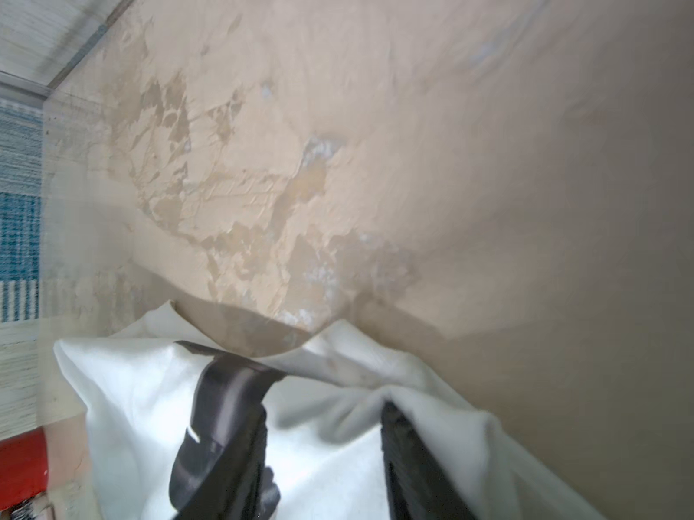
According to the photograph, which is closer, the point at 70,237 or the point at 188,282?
the point at 188,282

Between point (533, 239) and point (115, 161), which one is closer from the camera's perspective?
point (533, 239)

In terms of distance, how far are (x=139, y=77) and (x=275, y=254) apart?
0.690ft

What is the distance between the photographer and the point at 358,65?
11.3 centimetres

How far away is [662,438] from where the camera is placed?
0.235 feet

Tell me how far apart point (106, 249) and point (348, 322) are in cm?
28.0

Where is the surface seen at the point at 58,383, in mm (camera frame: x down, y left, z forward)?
(161, 401, 375)

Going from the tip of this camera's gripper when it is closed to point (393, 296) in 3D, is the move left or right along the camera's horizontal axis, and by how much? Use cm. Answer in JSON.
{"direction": "right", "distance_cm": 2.5}

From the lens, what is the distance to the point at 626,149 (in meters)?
0.074

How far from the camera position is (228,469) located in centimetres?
6.5

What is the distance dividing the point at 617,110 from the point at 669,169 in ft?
0.055

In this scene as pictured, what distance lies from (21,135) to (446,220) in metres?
0.725

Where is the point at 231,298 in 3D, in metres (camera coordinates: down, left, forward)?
(0.020, 0.064, 0.157)

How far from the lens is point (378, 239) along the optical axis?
0.358 ft

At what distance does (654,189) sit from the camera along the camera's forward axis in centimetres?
7.2

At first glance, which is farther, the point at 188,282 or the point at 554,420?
the point at 188,282

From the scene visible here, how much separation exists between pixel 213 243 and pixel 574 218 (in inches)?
6.40

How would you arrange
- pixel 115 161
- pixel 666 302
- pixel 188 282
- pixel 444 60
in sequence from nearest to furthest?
1. pixel 666 302
2. pixel 444 60
3. pixel 188 282
4. pixel 115 161

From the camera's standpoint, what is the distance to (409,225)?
0.336ft

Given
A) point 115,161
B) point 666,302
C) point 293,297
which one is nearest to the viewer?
point 666,302

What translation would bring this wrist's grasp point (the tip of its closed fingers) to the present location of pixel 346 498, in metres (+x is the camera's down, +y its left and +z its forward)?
(0.030, -0.008, 0.010)

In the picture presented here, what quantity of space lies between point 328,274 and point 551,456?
3.34 inches

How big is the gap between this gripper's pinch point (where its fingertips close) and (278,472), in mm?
41

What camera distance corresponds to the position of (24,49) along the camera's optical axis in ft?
1.142

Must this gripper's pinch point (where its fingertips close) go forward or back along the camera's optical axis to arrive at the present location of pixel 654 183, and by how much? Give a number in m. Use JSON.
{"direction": "back", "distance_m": 0.023}

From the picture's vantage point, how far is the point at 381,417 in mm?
98

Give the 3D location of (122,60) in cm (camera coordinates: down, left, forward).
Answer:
(-16.6, 19.9, 24.2)
